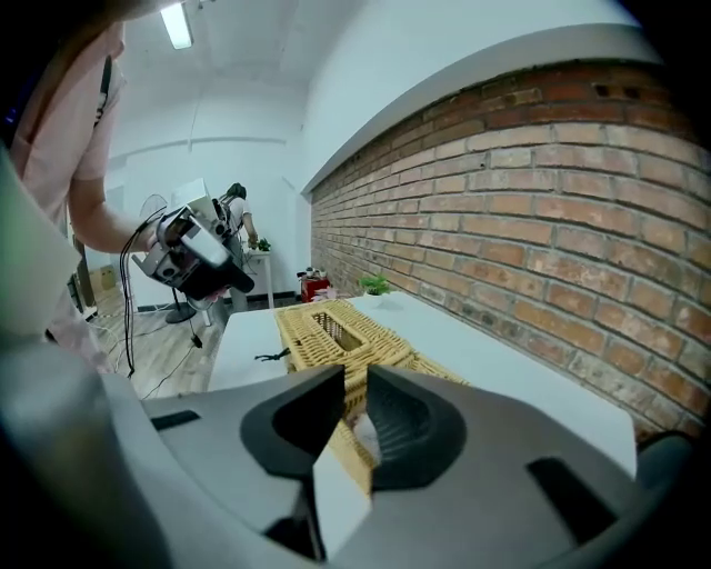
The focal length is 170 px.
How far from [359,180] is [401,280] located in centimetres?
64.6

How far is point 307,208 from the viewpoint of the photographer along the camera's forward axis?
1.978m

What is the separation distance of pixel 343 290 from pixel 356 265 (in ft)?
0.882

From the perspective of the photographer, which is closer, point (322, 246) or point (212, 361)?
point (212, 361)

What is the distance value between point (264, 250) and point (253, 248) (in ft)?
0.363

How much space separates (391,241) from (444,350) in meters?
0.493

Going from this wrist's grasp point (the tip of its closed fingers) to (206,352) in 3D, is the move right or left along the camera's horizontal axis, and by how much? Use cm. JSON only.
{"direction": "left", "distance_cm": 122.9}

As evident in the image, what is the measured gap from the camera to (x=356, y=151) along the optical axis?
0.805m

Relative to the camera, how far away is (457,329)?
39.8cm

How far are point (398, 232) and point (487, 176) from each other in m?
0.377

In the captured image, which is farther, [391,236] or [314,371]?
[391,236]

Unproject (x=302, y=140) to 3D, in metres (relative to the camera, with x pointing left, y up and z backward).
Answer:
(0.661, 1.776, -1.705)

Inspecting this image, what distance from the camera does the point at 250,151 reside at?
153.1 centimetres

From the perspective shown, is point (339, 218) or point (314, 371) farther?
point (339, 218)

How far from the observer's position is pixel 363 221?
88.5cm

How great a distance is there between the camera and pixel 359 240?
0.948 metres

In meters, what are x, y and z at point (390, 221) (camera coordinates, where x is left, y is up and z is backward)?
(-0.152, 0.256, -0.691)

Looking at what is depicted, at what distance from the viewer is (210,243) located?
15.3 cm

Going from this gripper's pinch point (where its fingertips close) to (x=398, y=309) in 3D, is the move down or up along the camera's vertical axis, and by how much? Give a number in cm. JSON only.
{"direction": "down", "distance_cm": 3.4}

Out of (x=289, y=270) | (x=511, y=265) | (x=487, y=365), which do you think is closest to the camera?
(x=487, y=365)

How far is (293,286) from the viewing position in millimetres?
2163

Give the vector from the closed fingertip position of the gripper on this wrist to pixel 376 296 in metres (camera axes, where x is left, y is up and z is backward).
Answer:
(-0.067, 0.010, -0.375)

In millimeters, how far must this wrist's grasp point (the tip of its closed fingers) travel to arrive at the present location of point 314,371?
22

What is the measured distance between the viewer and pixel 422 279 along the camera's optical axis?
56.1 centimetres

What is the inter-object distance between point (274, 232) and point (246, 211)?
2.483ft

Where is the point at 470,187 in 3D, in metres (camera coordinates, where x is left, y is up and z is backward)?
(-0.314, 0.256, -0.370)

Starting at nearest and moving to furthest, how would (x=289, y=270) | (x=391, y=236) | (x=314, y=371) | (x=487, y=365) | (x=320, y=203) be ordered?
(x=314, y=371) → (x=487, y=365) → (x=391, y=236) → (x=320, y=203) → (x=289, y=270)
